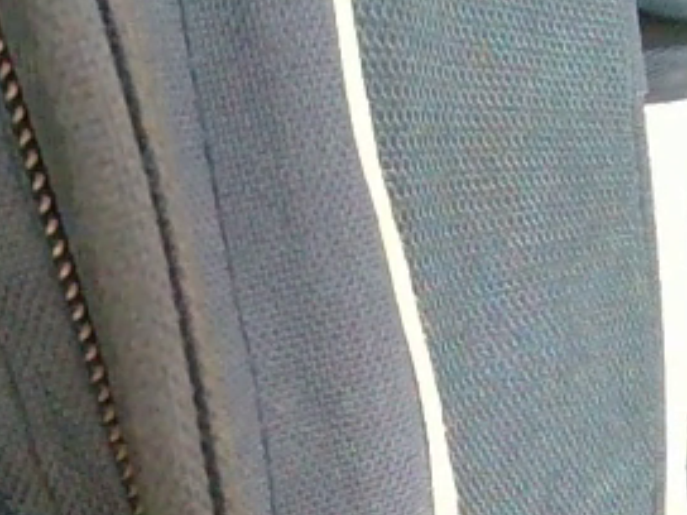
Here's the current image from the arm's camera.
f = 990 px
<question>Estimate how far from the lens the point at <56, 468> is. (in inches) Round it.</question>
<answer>3 inches.</answer>
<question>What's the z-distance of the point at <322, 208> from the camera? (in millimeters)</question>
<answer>107 millimeters.</answer>
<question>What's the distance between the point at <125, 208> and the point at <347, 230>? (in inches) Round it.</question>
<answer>2 inches.</answer>
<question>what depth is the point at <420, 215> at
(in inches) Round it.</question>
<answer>5 inches.</answer>
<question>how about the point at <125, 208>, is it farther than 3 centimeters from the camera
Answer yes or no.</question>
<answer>Yes.</answer>
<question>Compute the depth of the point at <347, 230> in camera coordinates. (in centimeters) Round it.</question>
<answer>11 centimeters.</answer>
